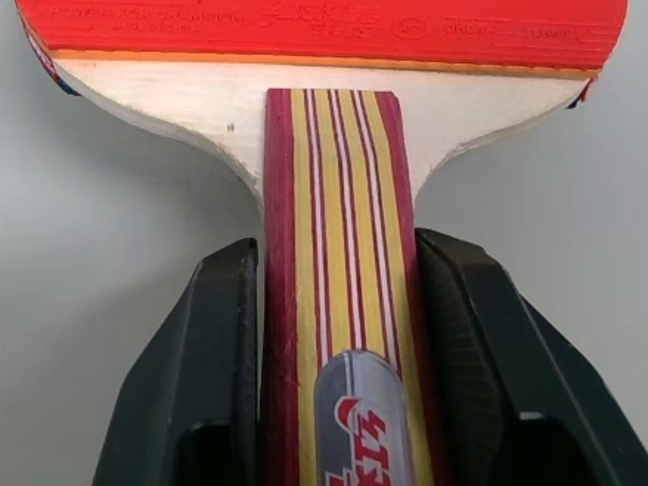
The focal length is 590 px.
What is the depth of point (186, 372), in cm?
6.0
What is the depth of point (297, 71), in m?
0.11
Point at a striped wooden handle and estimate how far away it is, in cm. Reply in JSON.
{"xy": [354, 464], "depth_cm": 6.7}
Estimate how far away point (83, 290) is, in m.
0.13
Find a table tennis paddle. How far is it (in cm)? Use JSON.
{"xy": [290, 12], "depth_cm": 11.4}
